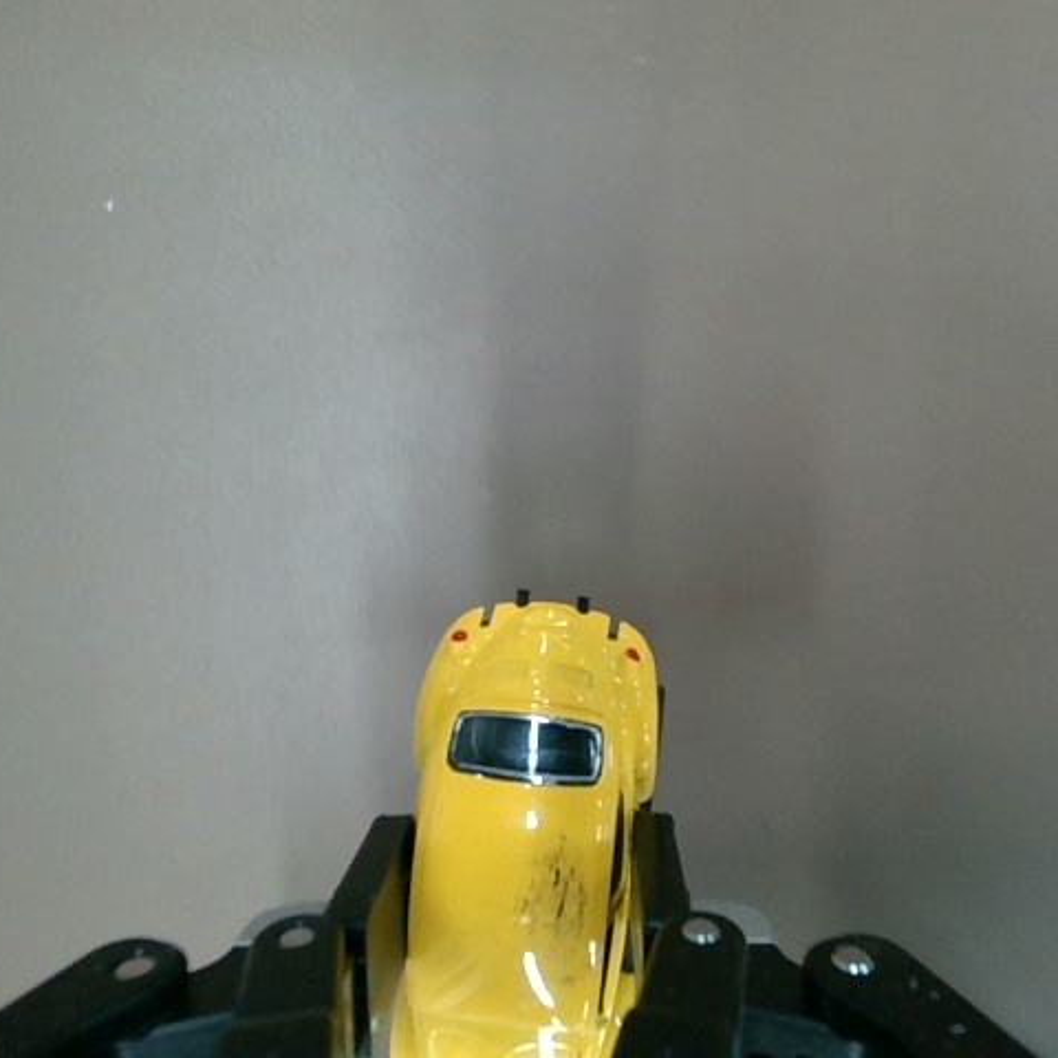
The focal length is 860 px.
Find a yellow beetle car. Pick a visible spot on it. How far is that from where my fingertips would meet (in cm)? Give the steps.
Where the fingertips would meet: at (519, 861), depth ~ 16.4 cm
Yellow beetle car: at (538, 699), depth ~ 14.5 cm
Ahead = object depth - fingertip depth = 14.5 - 16.4 = -1.9 cm
Right of the fingertips ~ 0.4 cm
Down from the fingertips ~ -3.5 cm
Distance = sqrt(ahead**2 + right**2 + down**2) = sqrt((-1.9)**2 + 0.4**2 + (-3.5)**2) = 4.0 cm
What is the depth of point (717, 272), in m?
0.27
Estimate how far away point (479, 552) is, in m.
0.27
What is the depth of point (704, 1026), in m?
0.09
